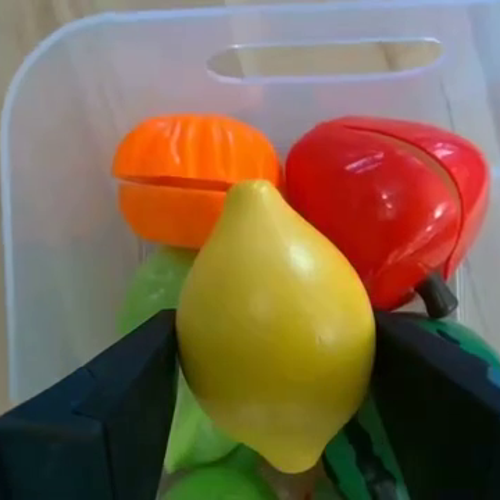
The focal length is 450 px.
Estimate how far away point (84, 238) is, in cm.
17.6
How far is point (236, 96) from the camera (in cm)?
17.7
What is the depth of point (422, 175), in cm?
12.2
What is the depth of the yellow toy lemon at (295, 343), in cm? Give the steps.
Actual size ≈ 4.2 cm
Edge pixels: (193, 266), (363, 395)
Apparent size = √((363 − 193)² + (395 − 266)²) = 213 px
Distance from the camera = focal length × actual size / apparent size = 450 × 4.2 / 213 = 8.9 cm
